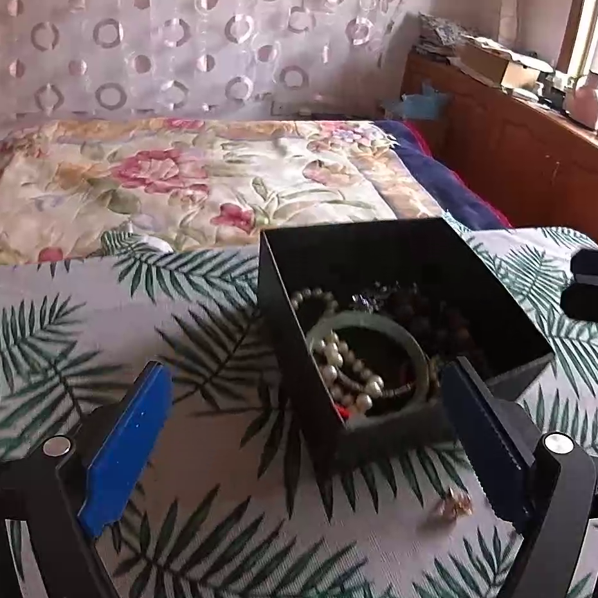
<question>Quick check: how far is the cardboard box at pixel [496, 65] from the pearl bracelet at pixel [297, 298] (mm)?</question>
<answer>1684</answer>
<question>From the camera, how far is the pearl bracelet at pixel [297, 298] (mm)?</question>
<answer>249</answer>
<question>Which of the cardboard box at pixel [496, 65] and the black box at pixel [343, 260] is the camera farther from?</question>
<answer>cardboard box</answer>
